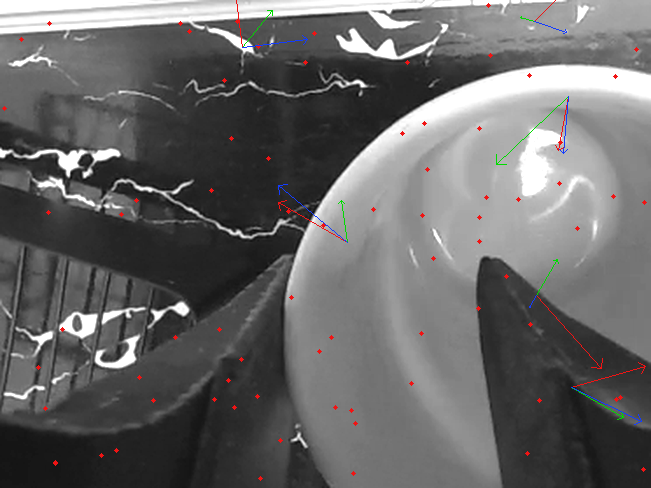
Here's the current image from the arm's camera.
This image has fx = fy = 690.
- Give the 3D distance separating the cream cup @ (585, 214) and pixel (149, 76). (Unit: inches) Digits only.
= 6.8
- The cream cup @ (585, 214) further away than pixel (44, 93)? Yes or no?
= no
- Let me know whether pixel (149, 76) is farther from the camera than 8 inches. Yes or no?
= yes
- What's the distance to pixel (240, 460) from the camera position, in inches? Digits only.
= 3.5
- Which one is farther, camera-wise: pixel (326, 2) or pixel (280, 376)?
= pixel (326, 2)
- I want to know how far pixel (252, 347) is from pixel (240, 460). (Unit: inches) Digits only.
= 0.6
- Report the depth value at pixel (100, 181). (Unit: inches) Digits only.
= 11.0
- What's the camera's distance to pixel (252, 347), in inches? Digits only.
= 3.9
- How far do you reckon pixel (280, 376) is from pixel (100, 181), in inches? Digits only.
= 7.5
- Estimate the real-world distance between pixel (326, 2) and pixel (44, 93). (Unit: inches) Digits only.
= 4.6
